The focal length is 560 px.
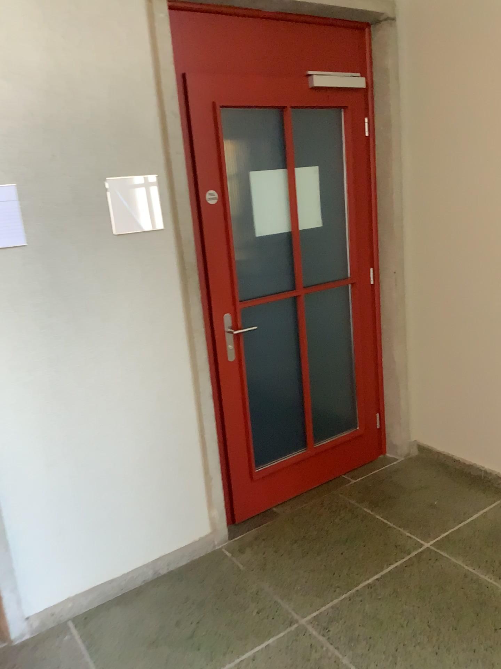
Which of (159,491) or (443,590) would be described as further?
(159,491)

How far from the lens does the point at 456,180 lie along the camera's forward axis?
2773 millimetres

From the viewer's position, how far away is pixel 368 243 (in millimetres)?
3070

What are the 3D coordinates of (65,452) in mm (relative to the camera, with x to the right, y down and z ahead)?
(-725, 491, 2193)

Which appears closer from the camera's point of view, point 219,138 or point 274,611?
point 274,611

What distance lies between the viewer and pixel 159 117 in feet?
7.25

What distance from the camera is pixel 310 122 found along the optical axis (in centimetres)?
272

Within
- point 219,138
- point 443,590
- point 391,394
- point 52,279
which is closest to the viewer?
point 52,279

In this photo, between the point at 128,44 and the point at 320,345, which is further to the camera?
the point at 320,345

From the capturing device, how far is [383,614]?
212 cm

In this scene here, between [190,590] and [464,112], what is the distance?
2.50 m

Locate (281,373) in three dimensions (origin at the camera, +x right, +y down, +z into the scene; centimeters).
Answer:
(17, 24, 286)

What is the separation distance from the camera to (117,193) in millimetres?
2164

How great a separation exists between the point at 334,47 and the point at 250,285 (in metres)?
1.25

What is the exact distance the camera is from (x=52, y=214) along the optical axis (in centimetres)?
204

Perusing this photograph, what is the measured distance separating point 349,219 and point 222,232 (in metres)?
0.83

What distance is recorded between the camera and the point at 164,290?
2.34m

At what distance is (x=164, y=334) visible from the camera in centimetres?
237

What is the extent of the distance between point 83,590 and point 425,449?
2048 mm

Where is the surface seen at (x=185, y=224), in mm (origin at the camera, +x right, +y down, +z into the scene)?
(-268, -428, 2334)

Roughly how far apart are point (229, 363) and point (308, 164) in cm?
105

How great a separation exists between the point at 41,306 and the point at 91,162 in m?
0.57

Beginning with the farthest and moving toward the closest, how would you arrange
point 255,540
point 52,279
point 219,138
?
point 255,540 > point 219,138 > point 52,279
